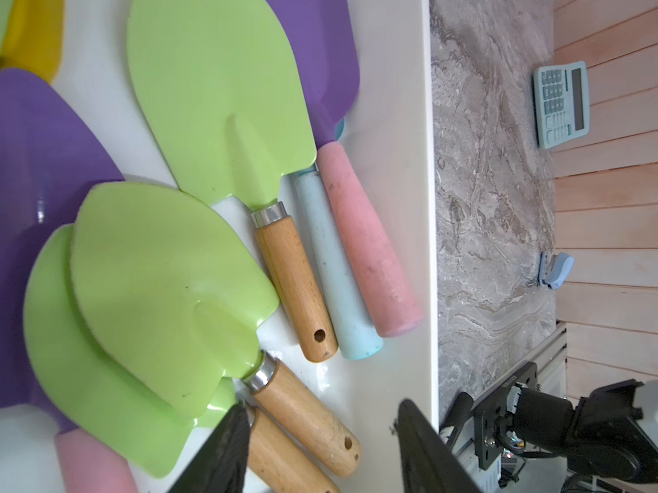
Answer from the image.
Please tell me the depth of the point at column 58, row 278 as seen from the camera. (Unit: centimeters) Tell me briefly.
Maybe 10.0 cm.
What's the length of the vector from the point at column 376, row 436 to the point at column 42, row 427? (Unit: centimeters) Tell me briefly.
16.0 cm or so.
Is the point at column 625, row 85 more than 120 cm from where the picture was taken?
no
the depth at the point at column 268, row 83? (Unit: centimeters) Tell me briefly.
Approximately 14.1 cm.
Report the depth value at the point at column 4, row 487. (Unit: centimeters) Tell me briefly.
10.2 cm from the camera.
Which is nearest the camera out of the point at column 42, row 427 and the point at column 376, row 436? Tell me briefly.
Should be the point at column 42, row 427.
